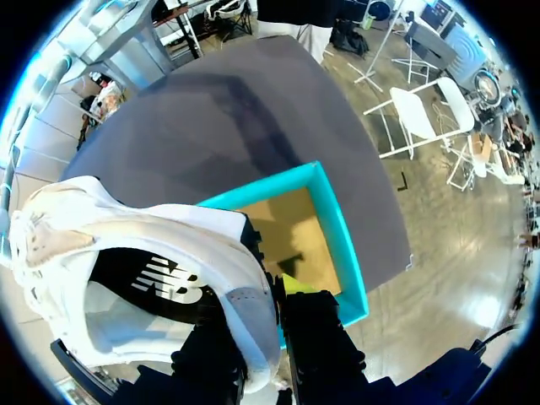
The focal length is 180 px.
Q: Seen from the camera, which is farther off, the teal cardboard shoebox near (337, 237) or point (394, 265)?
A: point (394, 265)
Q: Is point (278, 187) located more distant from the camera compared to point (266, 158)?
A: no
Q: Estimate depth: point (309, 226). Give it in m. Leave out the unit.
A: 0.41
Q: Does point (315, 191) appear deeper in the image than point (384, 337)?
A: no
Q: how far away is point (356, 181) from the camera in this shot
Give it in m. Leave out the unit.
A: 0.42
